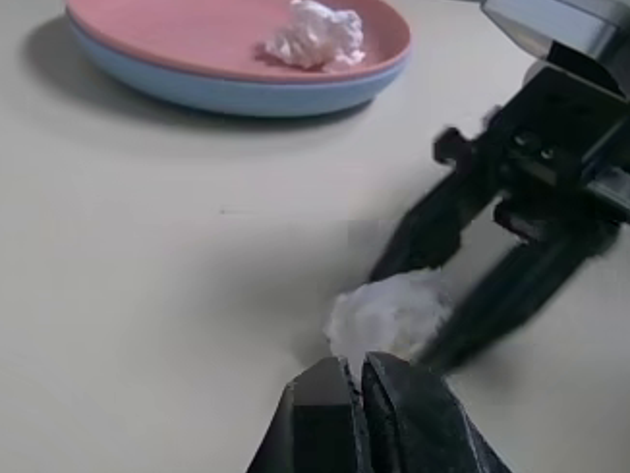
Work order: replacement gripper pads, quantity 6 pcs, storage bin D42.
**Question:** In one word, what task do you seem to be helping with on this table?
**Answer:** Cleaning

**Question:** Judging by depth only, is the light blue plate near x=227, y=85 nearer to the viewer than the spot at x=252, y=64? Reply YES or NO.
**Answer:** YES

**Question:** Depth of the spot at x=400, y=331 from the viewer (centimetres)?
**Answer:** 23.0

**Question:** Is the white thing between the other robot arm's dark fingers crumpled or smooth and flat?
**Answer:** It is crumpled into a loose ball.

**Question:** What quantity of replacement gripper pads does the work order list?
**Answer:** The work order lists 6 pcs of replacement gripper pads.

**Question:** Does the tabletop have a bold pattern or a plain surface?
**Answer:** The tabletop has a plain, pale surface with no bold pattern.

